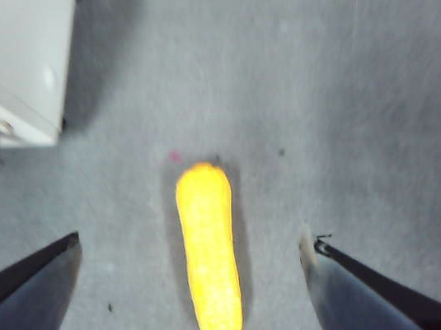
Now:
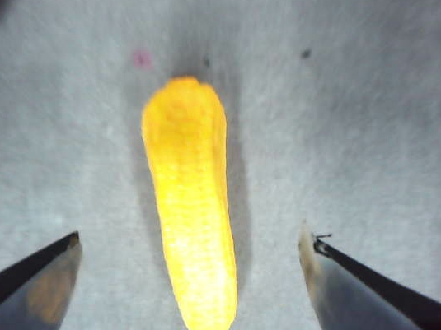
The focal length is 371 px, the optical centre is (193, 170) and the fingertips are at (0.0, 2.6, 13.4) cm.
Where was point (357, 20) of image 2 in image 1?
[312, 132]
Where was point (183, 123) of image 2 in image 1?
[203, 188]
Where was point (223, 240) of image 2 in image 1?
[231, 269]
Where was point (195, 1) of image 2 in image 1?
[210, 122]
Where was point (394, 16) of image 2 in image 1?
[335, 130]
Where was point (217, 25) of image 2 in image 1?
[224, 136]
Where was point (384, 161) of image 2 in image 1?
[341, 221]
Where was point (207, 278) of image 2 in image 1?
[220, 296]
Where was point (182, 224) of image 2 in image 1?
[202, 256]
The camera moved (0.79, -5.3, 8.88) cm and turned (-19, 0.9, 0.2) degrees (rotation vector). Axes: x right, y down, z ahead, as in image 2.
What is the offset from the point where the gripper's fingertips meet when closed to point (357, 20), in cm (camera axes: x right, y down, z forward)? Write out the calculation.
Same point in image 1: (312, 132)
Lens distortion: small
With the camera's turn undone = (312, 132) rotated by (19, -0.9, -0.2) degrees = (316, -2)
Shift in x = 316 - 357 = -41 px
Pixels from centre = 316 - 193 = 123 px
Depth = (focal length * move right - pixels from centre * move ahead) / shift = (371 * 0.79 - 123 * 8.88) / (-41) = (293.09 - 1092.24) / (-41) = -799.15 / (-41) = 19.5 cm
Right of the camera = (x - centre x) * depth / focal length = (357 - 193) * 19.5 / 371 = 8.6 cm
Down from the camera = (y - centre y) * depth / focal length = (20 - 170) * 19.5 / 371 = -7.9 cm
From the fingertips = (right, down, depth) - fingertips = (8.6, -7.9, 19.5) - (0.0, 2.6, 13.4) = (8.6, -10.5, 6.1) cm
Is that point where the fingertips would close? no
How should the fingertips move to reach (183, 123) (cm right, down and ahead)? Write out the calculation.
Same point in image 1: (203, 188)
Lens distortion: small
With the camera's turn undone = (203, 188) rotated by (19, -0.9, -0.2) degrees = (197, 62)
Shift in y = 62 - 123 = -61 px
Pixels from centre = 62 - 170 = -108 px
Depth = (focal length * move down - pixels from centre * move ahead) / shift = (371 * (-5.3) - (-108) * 8.88) / (-61) = (-1966.3 - (-959.04)) / (-61) = -1007.26 / (-61) = 16.5 cm
Right of the camera = (x - centre x) * depth / focal length = (183 - 193) * 16.5 / 371 = -0.4 cm
Down from the camera = (y - centre y) * depth / focal length = (123 - 170) * 16.5 / 371 = -2.1 cm
From the fingertips = (right, down, depth) - fingertips = (-0.4, -2.1, 16.5) - (0.0, 2.6, 13.4) = (-0.4, -4.7, 3.1) cm
Is that point where the fingertips would close? no
